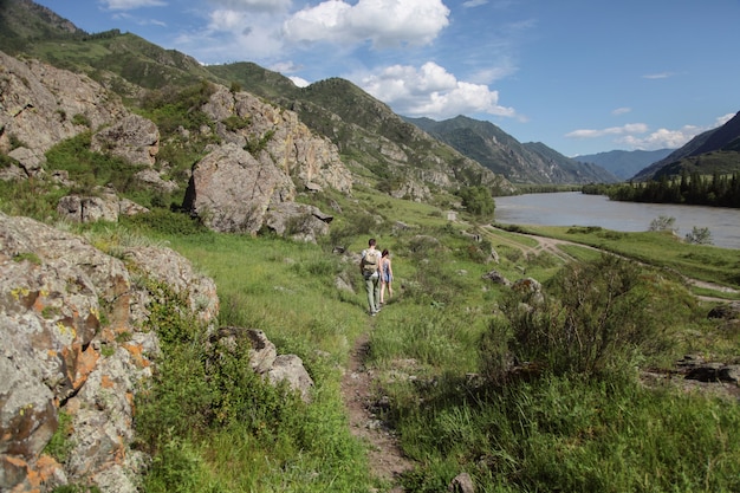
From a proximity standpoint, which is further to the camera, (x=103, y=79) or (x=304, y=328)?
(x=103, y=79)

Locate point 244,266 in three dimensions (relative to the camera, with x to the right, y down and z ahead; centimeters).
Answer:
(-484, 77, 1507)

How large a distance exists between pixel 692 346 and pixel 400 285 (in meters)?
11.9

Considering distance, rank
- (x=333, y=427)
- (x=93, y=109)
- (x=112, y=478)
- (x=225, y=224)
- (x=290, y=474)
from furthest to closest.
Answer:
(x=93, y=109), (x=225, y=224), (x=333, y=427), (x=290, y=474), (x=112, y=478)

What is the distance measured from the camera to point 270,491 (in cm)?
419

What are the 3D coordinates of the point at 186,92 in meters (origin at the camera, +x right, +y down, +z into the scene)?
(-16.92, -14.14, 36.09)

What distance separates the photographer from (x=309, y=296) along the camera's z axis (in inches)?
521

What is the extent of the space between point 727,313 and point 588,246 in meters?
59.7

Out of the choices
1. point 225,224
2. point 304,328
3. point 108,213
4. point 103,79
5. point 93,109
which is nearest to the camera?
point 304,328

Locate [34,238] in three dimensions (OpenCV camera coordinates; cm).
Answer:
(-435, -11, 509)

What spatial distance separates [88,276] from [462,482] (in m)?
5.29

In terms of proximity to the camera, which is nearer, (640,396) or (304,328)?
(640,396)

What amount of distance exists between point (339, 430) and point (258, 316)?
379 centimetres

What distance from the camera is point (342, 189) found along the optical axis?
71.6 metres

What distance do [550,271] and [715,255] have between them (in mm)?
38886

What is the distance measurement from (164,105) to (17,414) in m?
37.8

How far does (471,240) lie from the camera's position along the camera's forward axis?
45188 mm

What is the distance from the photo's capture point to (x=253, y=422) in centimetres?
525

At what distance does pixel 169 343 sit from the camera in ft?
19.0

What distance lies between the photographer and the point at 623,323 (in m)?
6.38

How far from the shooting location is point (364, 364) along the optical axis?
30.5ft

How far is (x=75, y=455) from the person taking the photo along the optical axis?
361 cm

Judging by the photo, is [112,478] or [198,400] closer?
[112,478]
